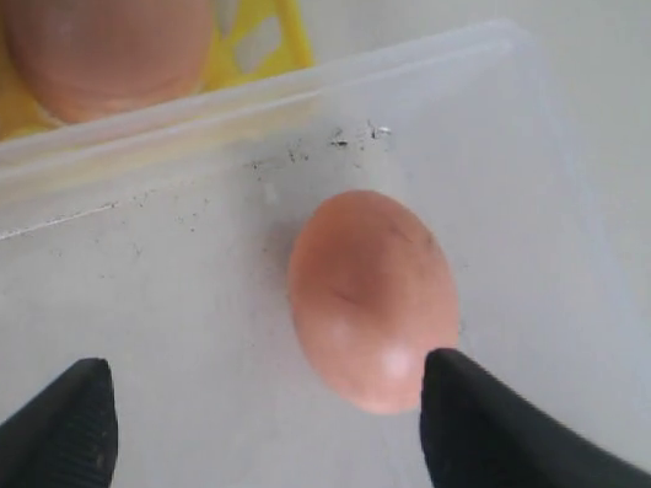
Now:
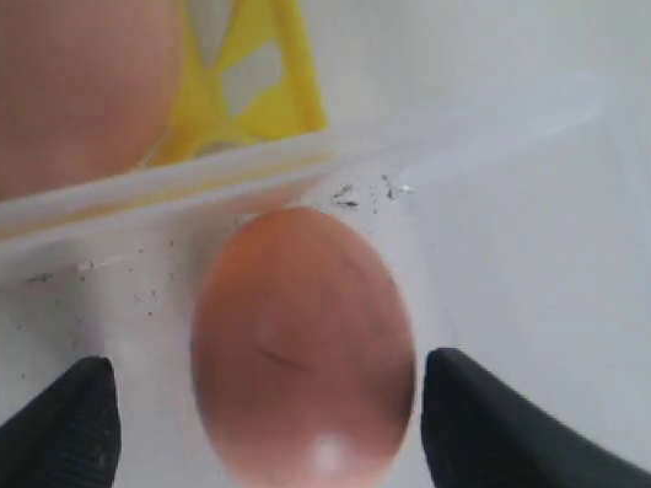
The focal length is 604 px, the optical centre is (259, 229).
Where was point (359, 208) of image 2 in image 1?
[348, 146]
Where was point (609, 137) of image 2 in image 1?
[554, 83]
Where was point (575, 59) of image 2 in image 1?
[521, 21]
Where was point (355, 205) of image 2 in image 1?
[345, 144]
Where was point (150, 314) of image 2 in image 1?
[192, 230]
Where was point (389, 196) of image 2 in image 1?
[373, 136]
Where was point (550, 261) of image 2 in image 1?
[508, 185]
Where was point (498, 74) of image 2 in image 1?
[457, 36]
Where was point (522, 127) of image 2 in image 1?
[479, 78]
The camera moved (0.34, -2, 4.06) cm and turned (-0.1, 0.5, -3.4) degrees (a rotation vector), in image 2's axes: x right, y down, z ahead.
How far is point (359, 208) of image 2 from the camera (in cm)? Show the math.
Match in image 1: (348, 146)
Lens distortion: small
Corrected for the turn = (348, 146) rotated by (0.1, -0.5, 3.4) degrees = (347, 150)
Shift in y = 150 - 208 = -58 px
Pixels from centre = 150 - 229 = -79 px
Depth = (focal length × move down - pixels from centre × move ahead) / shift = (604 × (-2) - (-79) × 4.06) / (-58) = (-1208 - (-320.74)) / (-58) = -887.26 / (-58) = 15.3 cm
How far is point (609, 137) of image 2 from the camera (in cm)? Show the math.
Match in image 1: (554, 83)
Lens distortion: small
Corrected for the turn = (554, 83) rotated by (0.1, -0.5, 3.4) degrees = (556, 100)
Shift in x = 556 - 609 = -53 px
Pixels from centre = 556 - 259 = 297 px
Depth = (focal length × move right - pixels from centre × move ahead) / shift = (604 × 0.34 - 297 × 4.06) / (-53) = (205.36 - 1205.82) / (-53) = -1000.46 / (-53) = 18.9 cm
